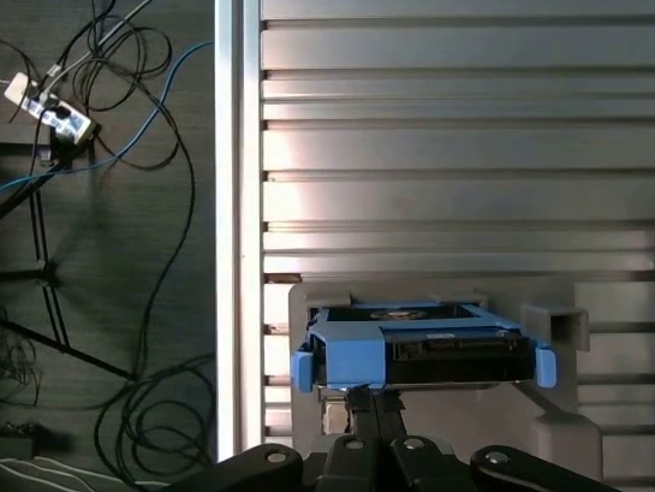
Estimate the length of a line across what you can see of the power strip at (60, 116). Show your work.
Actual size ≈ 23.8 cm
Endpoints: (10, 82), (89, 136)
Apparent size = sqrt((89 - 10)^2 + (136 - 82)^2) = 96 px
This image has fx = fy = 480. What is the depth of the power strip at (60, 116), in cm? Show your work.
Depth = focal length * actual size / apparent size = 480 * 23.8 / 96 = 119.0 cm
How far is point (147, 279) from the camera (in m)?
1.216
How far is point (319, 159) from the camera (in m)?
0.371
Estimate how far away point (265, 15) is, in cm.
37.2
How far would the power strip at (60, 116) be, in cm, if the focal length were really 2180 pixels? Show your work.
Depth = focal length * actual size / apparent size = 2180 * 23.8 / 96 = 540.5 cm
